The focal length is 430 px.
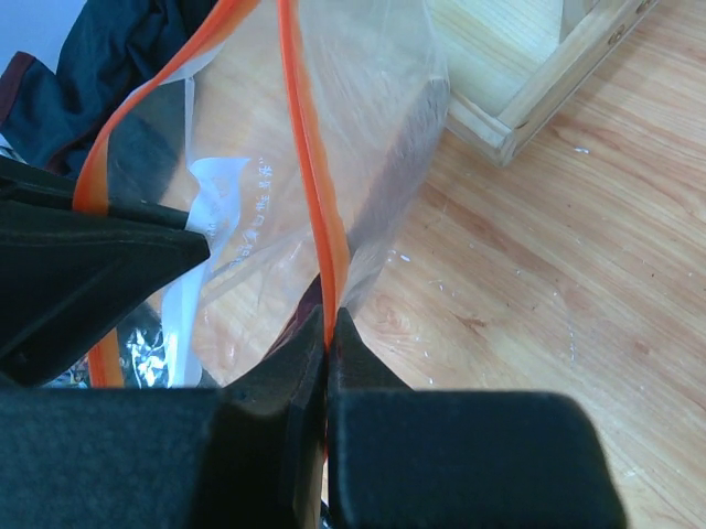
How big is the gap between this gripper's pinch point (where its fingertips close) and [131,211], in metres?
0.08

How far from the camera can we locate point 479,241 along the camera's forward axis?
33.4cm

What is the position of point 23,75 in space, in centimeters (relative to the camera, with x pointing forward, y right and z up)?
(46.0, -35.3, 20.2)

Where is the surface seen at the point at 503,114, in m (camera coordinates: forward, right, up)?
(0.283, 0.102, 0.098)

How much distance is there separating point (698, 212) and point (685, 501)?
18.7 centimetres

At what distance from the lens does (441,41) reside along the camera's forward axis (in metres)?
0.35

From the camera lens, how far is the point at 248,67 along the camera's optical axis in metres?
0.43

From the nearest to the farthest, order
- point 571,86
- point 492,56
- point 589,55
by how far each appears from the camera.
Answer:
point 589,55 < point 571,86 < point 492,56

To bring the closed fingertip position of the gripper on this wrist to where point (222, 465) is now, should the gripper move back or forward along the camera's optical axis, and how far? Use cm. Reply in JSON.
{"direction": "back", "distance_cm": 11.3}

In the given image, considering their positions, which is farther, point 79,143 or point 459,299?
point 79,143

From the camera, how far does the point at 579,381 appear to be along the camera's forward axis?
0.984 feet

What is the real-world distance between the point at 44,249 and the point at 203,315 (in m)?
0.33

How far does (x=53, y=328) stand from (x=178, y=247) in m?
0.05

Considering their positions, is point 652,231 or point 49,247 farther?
point 652,231

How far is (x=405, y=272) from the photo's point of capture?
0.36m

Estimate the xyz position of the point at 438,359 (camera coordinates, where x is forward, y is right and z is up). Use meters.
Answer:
(0.340, 0.070, -0.078)

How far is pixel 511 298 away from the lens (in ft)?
1.05

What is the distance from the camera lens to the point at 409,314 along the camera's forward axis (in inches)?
13.85

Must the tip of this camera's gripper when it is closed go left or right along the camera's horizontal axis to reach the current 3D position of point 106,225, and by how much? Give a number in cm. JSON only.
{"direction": "left", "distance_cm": 7.3}

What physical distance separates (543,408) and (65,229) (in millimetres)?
137

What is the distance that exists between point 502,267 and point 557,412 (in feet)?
1.01

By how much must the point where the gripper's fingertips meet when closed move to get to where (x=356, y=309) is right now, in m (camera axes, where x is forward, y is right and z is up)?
(0.207, 0.012, -0.020)

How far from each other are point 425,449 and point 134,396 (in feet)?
0.07

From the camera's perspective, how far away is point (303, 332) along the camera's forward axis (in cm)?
11.8

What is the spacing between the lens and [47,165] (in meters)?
0.47

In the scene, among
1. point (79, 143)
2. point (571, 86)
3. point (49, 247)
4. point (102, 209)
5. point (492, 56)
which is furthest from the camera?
point (79, 143)

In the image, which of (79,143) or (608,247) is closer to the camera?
(608,247)
